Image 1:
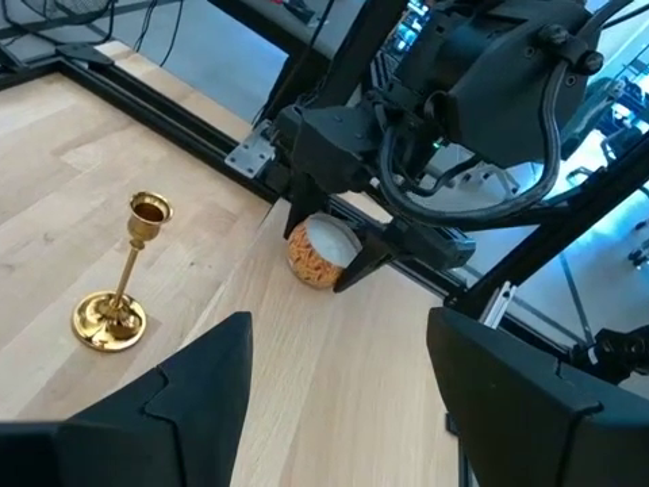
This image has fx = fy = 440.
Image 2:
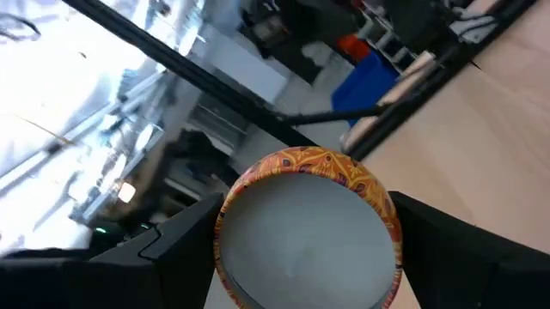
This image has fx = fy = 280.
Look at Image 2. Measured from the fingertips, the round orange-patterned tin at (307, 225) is 2.2 cm away.
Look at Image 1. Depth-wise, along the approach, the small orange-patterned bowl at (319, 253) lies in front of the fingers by 22.6 cm.
